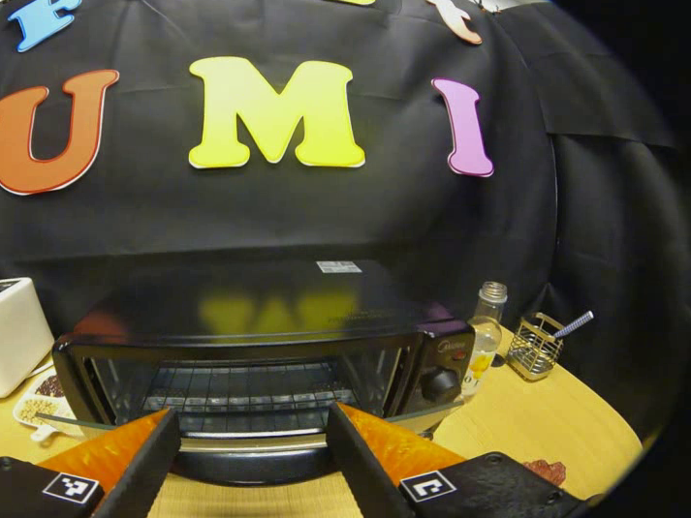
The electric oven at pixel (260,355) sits 17.4 centimeters from the camera.
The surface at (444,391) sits 21.9 centimeters from the camera.
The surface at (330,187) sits 54.4 centimeters from the camera.
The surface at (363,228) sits 57.6 centimeters from the camera.
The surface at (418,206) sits 61.2 centimeters from the camera.
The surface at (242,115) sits 47.6 centimeters from the camera.
